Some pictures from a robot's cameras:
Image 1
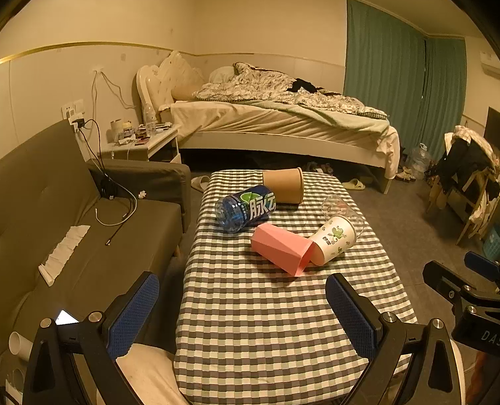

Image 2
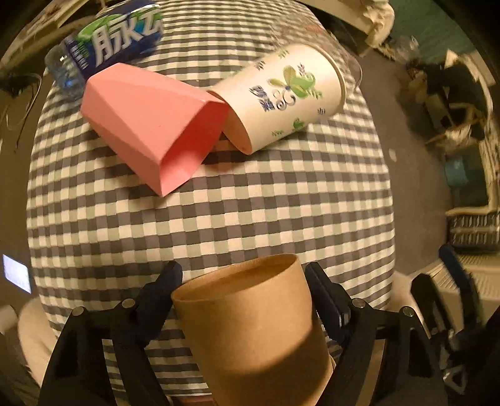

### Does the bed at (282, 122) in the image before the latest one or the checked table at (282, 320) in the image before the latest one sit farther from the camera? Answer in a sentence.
Between the checked table at (282, 320) in the image before the latest one and the bed at (282, 122) in the image before the latest one, the one that lies farther from the camera is the bed.

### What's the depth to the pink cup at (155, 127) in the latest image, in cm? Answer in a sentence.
Looking through the camera, the pink cup at (155, 127) in the latest image is about 7.3cm away.

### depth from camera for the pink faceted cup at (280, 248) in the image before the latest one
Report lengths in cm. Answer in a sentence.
Relative to the camera, the pink faceted cup at (280, 248) in the image before the latest one sits at a depth of 30.1cm.

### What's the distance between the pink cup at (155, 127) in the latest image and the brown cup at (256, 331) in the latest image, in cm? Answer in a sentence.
The distance from the pink cup at (155, 127) in the latest image to the brown cup at (256, 331) in the latest image is 9.6cm.

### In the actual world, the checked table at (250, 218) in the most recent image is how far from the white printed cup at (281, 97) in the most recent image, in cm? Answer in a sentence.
A straight line from the checked table at (250, 218) in the most recent image to the white printed cup at (281, 97) in the most recent image would be 8.6cm long.

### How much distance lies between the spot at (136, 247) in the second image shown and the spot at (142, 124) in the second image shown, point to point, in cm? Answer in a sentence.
Going straight from the spot at (136, 247) in the second image shown to the spot at (142, 124) in the second image shown covers 8.8cm.

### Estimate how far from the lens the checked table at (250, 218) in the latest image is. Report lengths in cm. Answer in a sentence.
From the lens, the checked table at (250, 218) in the latest image is about 14.1cm away.

